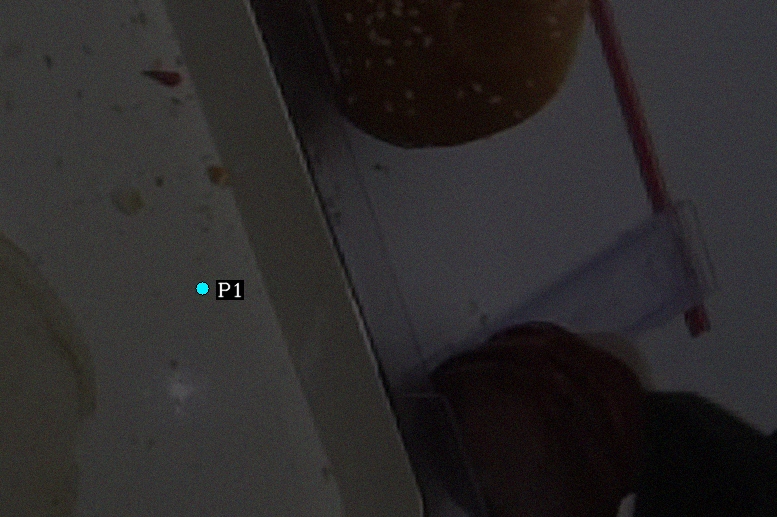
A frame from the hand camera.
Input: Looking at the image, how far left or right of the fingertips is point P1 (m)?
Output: 0.013 to the left
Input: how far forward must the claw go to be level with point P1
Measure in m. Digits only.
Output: 0.179
